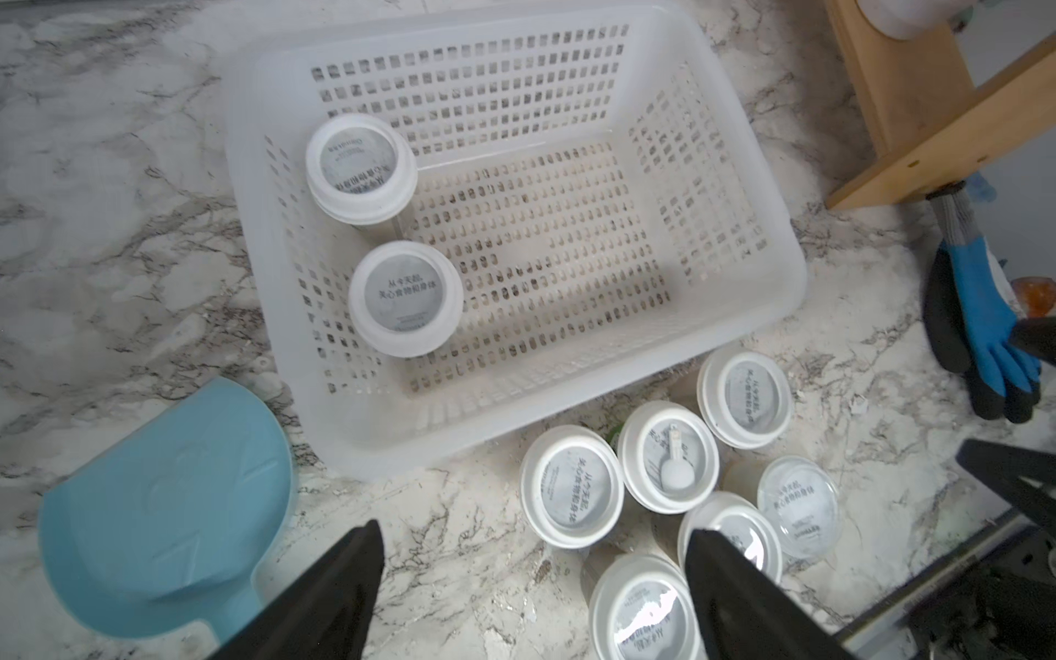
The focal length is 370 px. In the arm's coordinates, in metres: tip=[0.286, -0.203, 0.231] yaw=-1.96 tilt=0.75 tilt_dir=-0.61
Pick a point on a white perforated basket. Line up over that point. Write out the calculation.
White perforated basket: at (571, 33)
Spot straight below the gripper: (480, 473)
Gap right in the image ~ 0.053 m
Gap up in the image ~ 0.314 m
Image right, in the arm's axes = (cos(yaw), sin(yaw)) = (cos(-1.96), sin(-1.96)) = (-0.379, -0.925)
Image up, in the arm's axes = (-sin(yaw), cos(yaw)) = (0.925, -0.379)
Move = gap right * image right + gap up * image up = 0.053 * (-0.379, -0.925) + 0.314 * (0.925, -0.379) = (0.270, -0.168) m
Target = tip + move = (0.286, -0.203) + (0.270, -0.168) = (0.556, -0.371) m
Length of the move = sqrt(0.270**2 + (-0.168)**2) = 0.318 m
Lined up before the move (within 0.02 m)? 0.318 >= 0.02, so no
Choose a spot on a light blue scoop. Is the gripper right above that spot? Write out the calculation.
Light blue scoop: at (165, 508)
Spot straight below the gripper: (480, 473)
Gap right in the image ~ -0.216 m
Gap up in the image ~ -0.017 m
Image right, in the arm's axes = (cos(yaw), sin(yaw)) = (cos(-1.96), sin(-1.96)) = (-0.379, -0.925)
Image up, in the arm's axes = (-sin(yaw), cos(yaw)) = (0.925, -0.379)
Move = gap right * image right + gap up * image up = -0.216 * (-0.379, -0.925) + (-0.017) * (0.925, -0.379) = (0.066, 0.206) m
Target = tip + move = (0.286, -0.203) + (0.066, 0.206) = (0.352, 0.003) m
Length of the move = sqrt(0.066**2 + 0.206**2) = 0.216 m
Lined up (within 0.02 m)? 0.216 >= 0.02, so no
